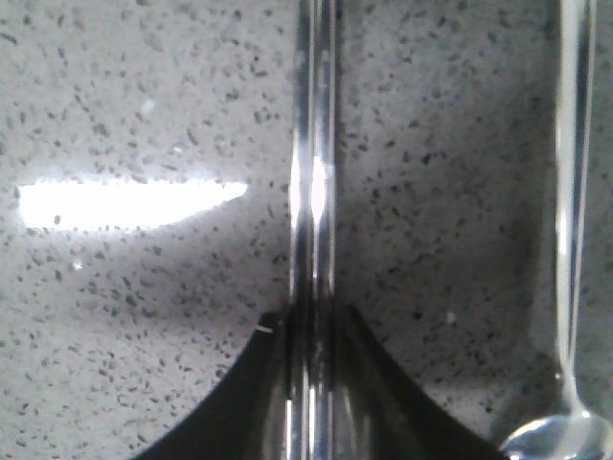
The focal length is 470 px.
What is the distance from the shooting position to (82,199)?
0.114 metres

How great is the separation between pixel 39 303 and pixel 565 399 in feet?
0.469

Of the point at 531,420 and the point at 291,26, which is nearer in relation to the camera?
the point at 291,26

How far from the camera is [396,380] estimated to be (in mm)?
81

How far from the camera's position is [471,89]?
0.355ft

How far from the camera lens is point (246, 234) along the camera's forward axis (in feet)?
0.385

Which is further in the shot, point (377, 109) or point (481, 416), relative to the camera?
point (481, 416)

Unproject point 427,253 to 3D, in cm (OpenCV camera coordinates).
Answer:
(3.1, 0.9, 11.9)

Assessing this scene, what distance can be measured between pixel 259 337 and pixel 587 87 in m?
0.092

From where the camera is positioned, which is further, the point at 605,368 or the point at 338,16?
the point at 605,368

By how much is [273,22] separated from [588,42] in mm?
70

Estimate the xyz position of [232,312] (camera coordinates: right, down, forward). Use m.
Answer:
(-0.019, 0.025, 0.123)

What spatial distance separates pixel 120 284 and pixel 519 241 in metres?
0.101

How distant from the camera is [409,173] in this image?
0.372 ft

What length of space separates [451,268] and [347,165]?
1.50 inches

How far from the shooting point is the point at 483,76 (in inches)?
4.23

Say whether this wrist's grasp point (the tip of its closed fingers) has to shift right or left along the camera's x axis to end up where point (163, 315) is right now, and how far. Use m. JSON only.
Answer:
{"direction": "left", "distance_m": 0.040}

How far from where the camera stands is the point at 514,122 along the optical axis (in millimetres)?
110

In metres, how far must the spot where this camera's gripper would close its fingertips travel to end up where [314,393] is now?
0.019

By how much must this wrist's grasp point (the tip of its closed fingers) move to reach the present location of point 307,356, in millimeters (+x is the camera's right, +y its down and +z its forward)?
(-2, 4, 8)

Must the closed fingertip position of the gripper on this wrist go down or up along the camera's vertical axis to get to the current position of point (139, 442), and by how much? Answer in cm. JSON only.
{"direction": "down", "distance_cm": 3.1}

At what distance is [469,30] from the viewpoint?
0.105 m

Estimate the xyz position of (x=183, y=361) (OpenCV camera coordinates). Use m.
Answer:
(-0.032, 0.038, 0.127)

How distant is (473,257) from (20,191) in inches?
4.40

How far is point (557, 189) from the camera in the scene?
0.376 feet
